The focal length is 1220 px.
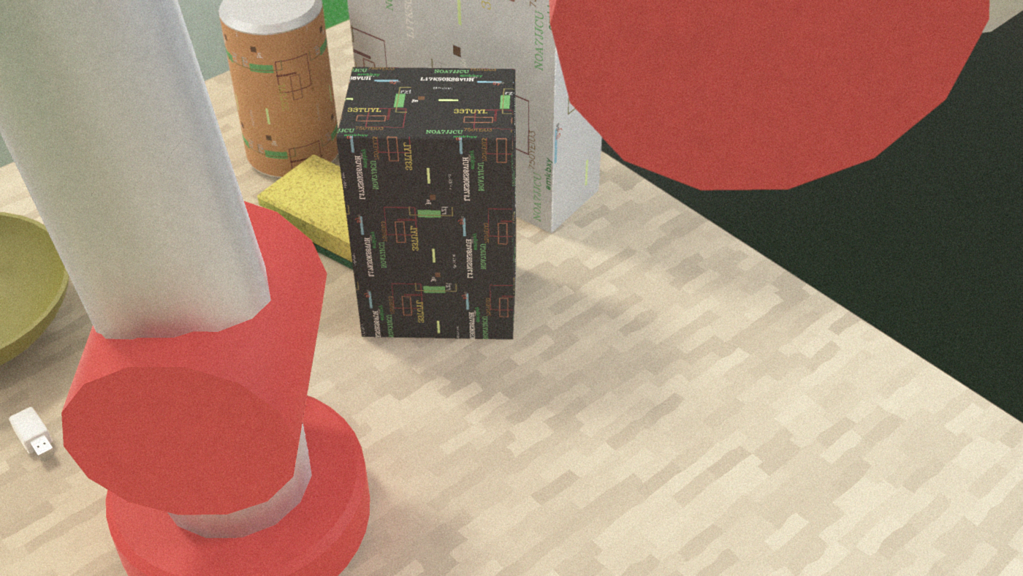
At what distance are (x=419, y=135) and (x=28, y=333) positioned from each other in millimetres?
253

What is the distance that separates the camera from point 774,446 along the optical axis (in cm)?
66.9

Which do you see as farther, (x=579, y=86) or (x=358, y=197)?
(x=358, y=197)

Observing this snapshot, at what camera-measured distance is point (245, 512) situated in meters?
0.57

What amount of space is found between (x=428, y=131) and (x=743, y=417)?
238 mm

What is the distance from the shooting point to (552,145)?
0.75 metres

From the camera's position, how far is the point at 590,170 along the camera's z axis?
80.9cm

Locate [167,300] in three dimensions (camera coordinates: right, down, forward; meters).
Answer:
(-0.135, 0.005, 0.479)

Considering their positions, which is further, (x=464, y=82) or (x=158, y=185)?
(x=464, y=82)

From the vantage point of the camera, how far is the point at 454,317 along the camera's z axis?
2.354 feet

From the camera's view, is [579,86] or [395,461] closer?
[579,86]

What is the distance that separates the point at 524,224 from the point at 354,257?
15.7cm

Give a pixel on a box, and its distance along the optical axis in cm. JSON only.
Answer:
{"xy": [431, 200], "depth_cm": 65.7}

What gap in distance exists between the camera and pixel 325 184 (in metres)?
0.80

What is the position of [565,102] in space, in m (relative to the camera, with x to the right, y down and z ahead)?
(0.033, -0.113, 0.741)

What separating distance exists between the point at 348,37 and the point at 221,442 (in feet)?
1.77

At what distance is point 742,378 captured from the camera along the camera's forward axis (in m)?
0.71

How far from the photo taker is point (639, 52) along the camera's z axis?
281 millimetres
